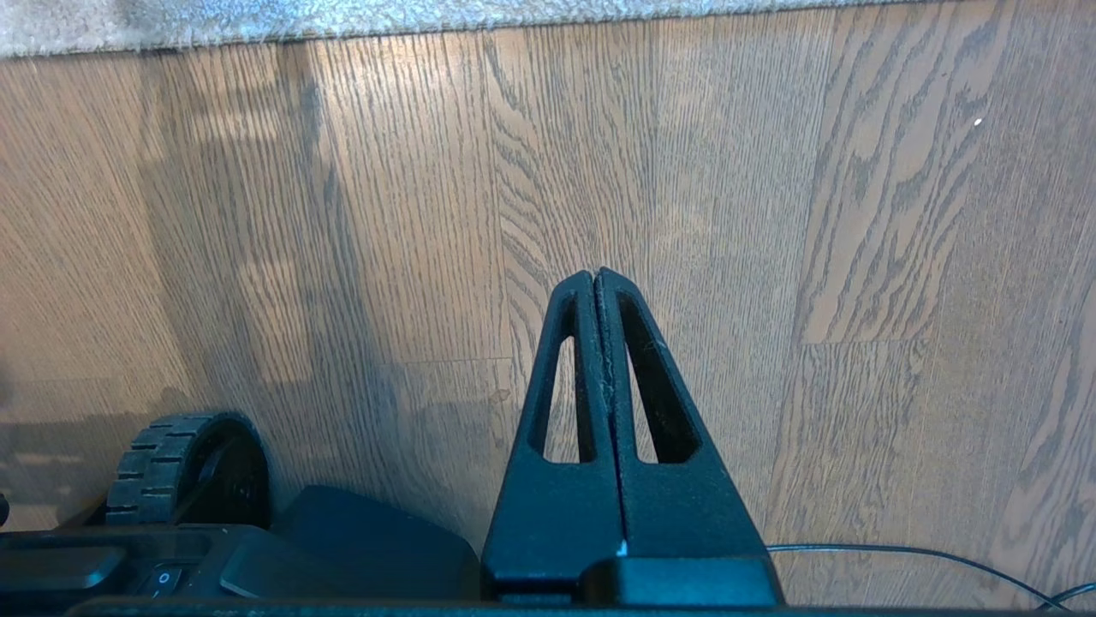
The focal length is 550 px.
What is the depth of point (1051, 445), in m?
0.53
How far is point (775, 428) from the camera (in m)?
0.52
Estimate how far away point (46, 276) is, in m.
0.47
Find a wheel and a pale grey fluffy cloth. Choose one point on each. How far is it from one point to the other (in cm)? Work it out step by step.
Wheel: pixel (192, 465), depth: about 43.6 cm
Pale grey fluffy cloth: pixel (47, 26), depth: about 38.0 cm
Offset across the image: about 32.4 cm
Depth offset = 43.6 - 38.0 = 5.6 cm
Total distance = sqrt(offset across the image^2 + depth offset^2) = sqrt(32.4^2 + 5.6^2) = 32.9 cm
